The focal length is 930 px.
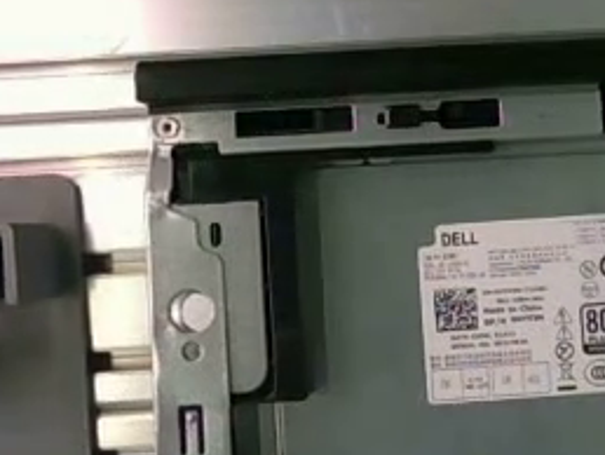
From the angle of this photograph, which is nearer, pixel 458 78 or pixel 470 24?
pixel 458 78

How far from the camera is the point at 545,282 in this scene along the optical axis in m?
0.216

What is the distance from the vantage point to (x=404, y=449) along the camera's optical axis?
0.720ft

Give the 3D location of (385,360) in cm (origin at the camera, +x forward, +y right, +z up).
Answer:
(21.9, 2.0, -3.1)

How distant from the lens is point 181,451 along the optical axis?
211mm

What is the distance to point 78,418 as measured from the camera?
0.381 metres

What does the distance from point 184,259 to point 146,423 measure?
0.189 meters

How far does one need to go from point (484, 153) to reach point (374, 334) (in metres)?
0.050

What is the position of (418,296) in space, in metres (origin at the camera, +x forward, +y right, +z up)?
(0.218, 0.028, -0.016)

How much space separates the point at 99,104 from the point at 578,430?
244mm

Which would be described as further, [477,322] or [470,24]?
[470,24]

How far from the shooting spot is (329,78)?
209 mm

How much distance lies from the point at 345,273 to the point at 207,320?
0.034 metres

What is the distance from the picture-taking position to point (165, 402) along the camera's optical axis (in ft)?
0.694

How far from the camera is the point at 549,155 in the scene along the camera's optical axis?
0.704 feet

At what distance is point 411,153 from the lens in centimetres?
21.6

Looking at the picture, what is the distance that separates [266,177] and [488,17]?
0.192 metres

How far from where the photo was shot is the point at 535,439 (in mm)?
217

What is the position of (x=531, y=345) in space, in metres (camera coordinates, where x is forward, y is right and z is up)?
(0.216, 0.054, -0.028)

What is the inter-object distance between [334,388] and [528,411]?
0.152 feet

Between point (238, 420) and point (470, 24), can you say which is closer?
point (238, 420)
